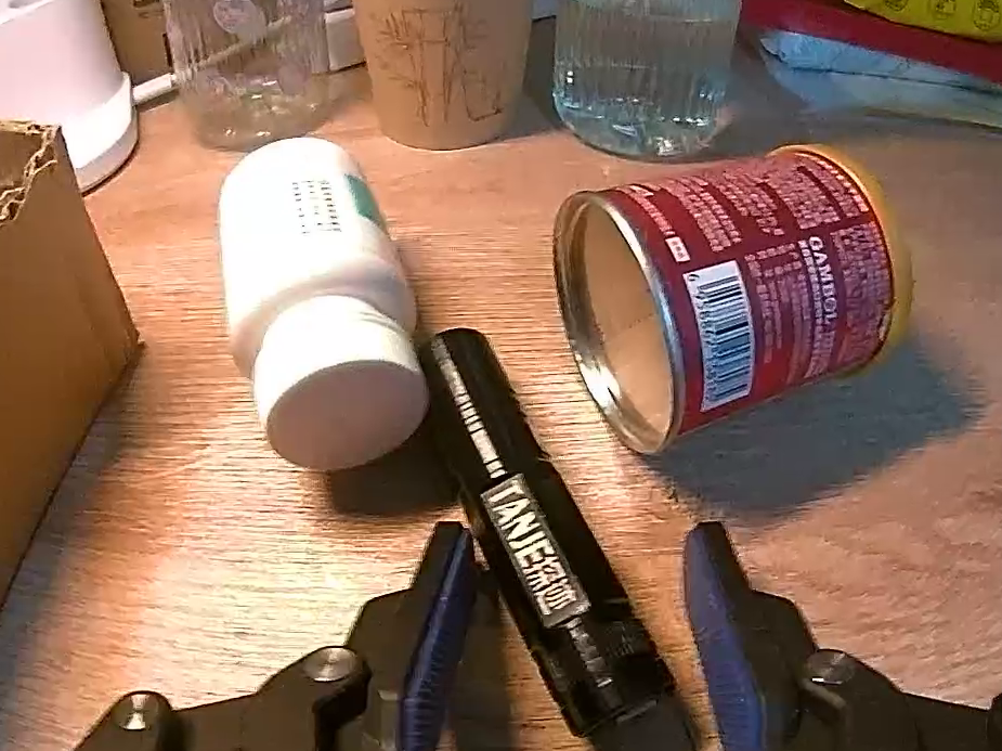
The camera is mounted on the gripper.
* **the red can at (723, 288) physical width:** 1.8 inches
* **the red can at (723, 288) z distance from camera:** 4.5 inches
